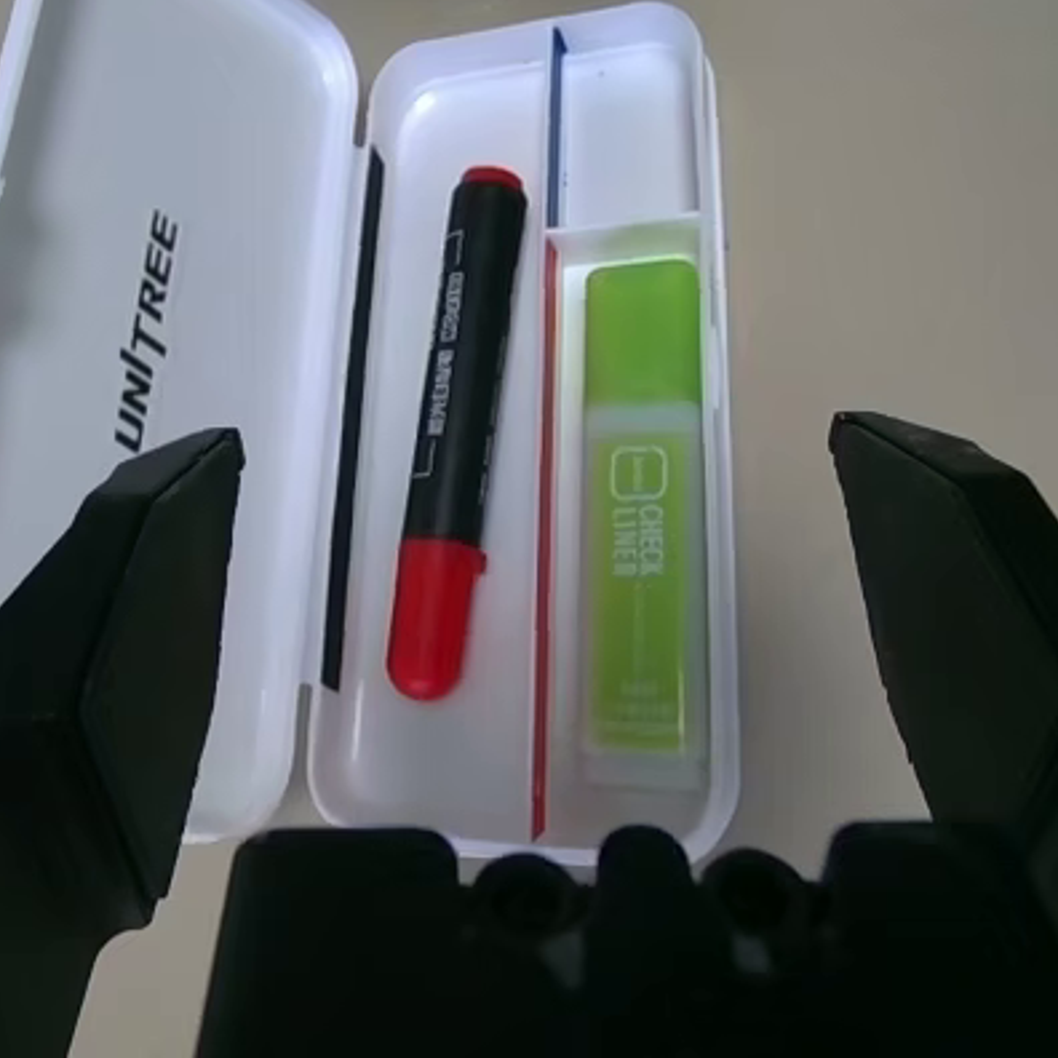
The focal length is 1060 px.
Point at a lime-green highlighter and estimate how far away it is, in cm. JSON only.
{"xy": [639, 605], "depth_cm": 22.7}
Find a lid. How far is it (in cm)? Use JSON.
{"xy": [639, 308], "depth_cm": 24.8}
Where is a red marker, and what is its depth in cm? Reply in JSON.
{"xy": [439, 575], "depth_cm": 23.3}
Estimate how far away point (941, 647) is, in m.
0.097
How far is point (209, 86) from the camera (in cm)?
24.5
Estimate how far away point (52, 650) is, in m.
0.084
